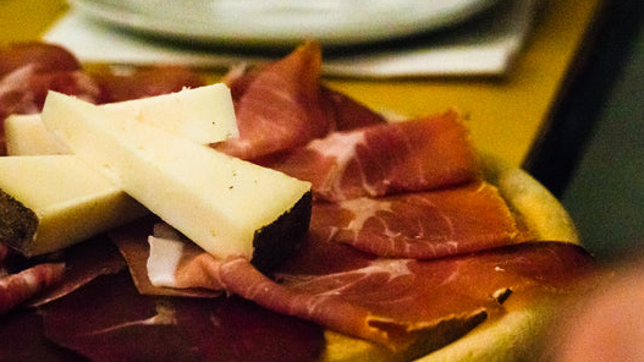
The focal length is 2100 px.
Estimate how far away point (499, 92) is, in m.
0.953
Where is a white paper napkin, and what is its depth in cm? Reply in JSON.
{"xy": [380, 60], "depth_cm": 98.1}
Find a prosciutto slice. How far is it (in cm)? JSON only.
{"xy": [391, 285], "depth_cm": 67.6}
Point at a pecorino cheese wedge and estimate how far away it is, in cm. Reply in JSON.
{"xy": [190, 182], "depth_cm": 67.7}
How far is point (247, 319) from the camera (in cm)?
65.2
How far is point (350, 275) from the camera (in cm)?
67.9
